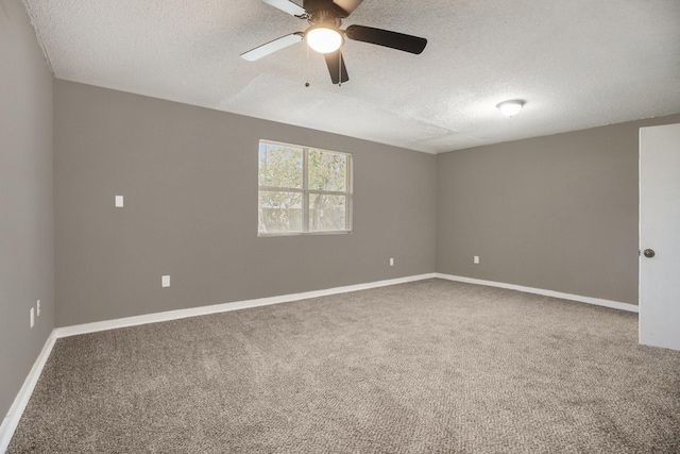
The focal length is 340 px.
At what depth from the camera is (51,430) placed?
1.73 metres

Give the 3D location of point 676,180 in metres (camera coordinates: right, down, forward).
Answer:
(2.84, -0.40, 2.88)

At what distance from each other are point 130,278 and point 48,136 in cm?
146

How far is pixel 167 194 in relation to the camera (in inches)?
145

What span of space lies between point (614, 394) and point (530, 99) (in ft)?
9.25

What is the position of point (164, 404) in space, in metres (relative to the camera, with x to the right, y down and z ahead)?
(-1.02, 1.03, 1.98)

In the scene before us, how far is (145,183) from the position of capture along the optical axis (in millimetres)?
3559

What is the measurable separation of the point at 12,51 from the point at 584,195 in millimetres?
5950

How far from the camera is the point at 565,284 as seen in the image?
4.91 m

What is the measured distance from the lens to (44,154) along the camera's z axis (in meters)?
2.75

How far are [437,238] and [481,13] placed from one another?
4.79 metres

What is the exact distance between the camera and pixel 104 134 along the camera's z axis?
11.0 feet

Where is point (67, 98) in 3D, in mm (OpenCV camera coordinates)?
(-2537, -1197, 3170)

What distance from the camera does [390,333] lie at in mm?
3285

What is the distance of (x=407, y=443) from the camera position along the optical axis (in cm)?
163

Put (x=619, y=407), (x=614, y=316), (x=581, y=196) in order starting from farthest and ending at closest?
1. (x=581, y=196)
2. (x=614, y=316)
3. (x=619, y=407)

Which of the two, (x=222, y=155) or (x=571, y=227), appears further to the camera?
(x=571, y=227)

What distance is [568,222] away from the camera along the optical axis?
487 cm

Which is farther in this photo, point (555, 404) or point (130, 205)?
point (130, 205)

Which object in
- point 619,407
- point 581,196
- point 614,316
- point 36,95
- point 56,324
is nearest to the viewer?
point 619,407

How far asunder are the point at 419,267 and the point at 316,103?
12.1 feet

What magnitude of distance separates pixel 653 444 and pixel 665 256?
6.48ft

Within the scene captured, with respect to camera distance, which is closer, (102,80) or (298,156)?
(102,80)
